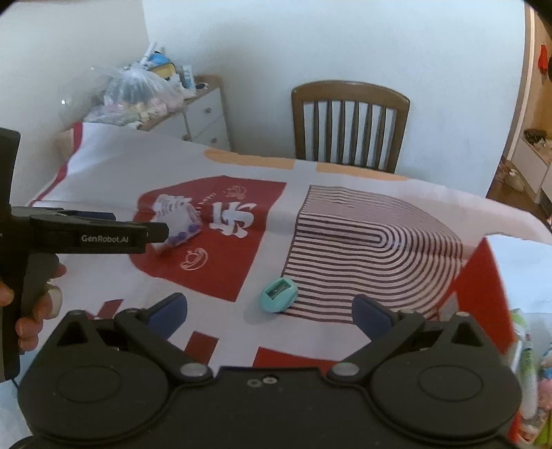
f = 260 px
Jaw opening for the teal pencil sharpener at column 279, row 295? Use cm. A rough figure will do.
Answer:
3 cm
